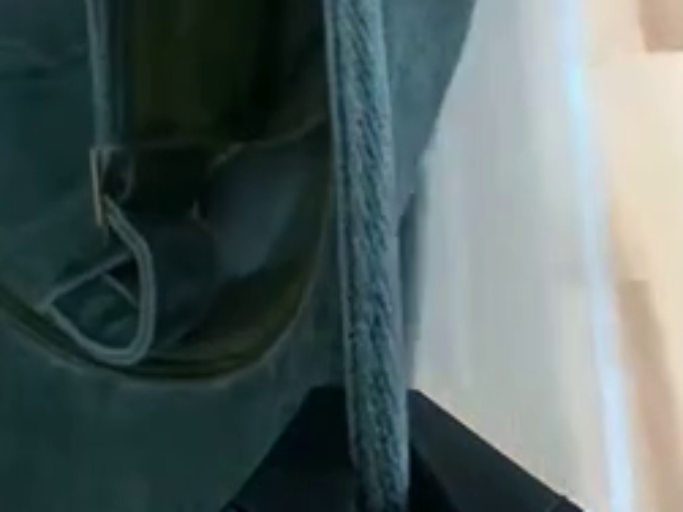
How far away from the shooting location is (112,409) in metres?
0.158

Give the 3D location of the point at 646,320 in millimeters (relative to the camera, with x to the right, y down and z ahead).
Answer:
(111, 24, 327)

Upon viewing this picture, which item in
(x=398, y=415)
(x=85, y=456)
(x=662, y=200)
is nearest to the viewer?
(x=398, y=415)

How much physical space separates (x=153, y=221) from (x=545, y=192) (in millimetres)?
213

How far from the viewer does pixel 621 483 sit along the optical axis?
30.4cm

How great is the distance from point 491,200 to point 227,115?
0.638ft

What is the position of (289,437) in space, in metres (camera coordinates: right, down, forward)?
(-0.005, 0.019, 0.090)

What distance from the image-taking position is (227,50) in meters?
0.155

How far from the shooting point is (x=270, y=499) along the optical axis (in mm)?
75

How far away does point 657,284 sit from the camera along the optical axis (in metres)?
0.333

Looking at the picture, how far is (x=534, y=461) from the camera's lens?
0.994ft

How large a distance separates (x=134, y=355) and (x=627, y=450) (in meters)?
0.209

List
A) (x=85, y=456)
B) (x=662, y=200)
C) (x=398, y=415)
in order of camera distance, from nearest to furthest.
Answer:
(x=398, y=415) → (x=85, y=456) → (x=662, y=200)

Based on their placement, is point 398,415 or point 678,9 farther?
point 678,9

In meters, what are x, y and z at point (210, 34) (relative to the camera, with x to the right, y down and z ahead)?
(-0.023, -0.038, 0.154)

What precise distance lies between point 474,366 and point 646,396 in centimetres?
6.2

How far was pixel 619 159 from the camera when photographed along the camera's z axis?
350 mm

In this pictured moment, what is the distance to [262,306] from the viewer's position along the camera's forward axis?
14.9cm

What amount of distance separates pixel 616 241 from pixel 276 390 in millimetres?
225

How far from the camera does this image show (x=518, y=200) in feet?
1.108

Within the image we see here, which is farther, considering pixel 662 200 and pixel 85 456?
pixel 662 200

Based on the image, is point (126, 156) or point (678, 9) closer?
point (126, 156)
